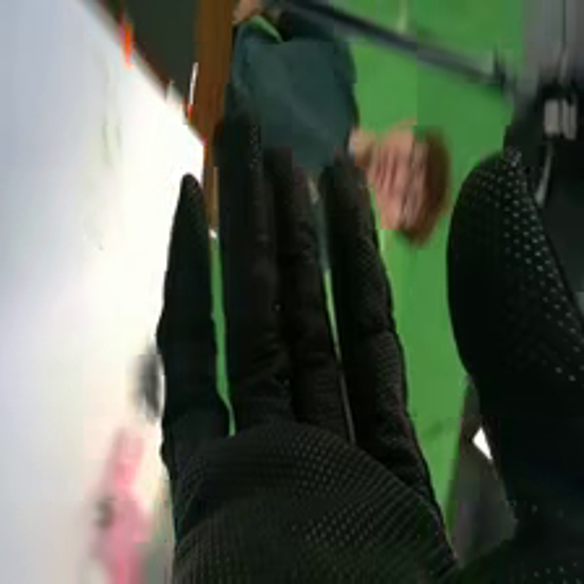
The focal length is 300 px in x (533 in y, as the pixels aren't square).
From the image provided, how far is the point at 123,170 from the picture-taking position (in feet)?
0.819

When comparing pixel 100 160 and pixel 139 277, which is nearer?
pixel 100 160

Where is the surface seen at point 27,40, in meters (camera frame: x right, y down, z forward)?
(-0.143, -0.075, 0.157)

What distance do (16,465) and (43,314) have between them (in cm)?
5.4

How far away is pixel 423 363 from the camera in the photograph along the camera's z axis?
4.836 ft

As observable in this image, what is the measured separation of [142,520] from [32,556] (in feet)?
0.278

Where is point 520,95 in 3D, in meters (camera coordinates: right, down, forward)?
(0.380, -0.185, 0.492)

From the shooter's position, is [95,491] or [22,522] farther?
[95,491]

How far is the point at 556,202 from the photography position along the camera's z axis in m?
2.341

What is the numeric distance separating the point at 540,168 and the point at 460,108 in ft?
5.144

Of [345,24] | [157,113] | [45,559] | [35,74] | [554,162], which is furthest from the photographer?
[554,162]

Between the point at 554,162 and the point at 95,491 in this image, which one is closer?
the point at 95,491

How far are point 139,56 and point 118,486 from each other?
23.1cm

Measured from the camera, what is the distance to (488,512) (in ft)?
7.520

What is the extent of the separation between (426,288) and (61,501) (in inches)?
60.61

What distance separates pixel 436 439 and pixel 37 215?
62.54 inches

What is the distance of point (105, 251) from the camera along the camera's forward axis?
240 mm

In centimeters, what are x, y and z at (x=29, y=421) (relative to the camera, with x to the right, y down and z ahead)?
(-17.0, 4.7, 18.7)

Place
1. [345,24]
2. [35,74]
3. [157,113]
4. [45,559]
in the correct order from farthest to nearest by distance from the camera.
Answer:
[345,24]
[157,113]
[45,559]
[35,74]

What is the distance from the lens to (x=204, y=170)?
17.26 inches

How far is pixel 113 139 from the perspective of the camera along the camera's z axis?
23.2cm

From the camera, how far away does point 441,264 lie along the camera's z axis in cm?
150.9

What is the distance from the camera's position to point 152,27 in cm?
26.6
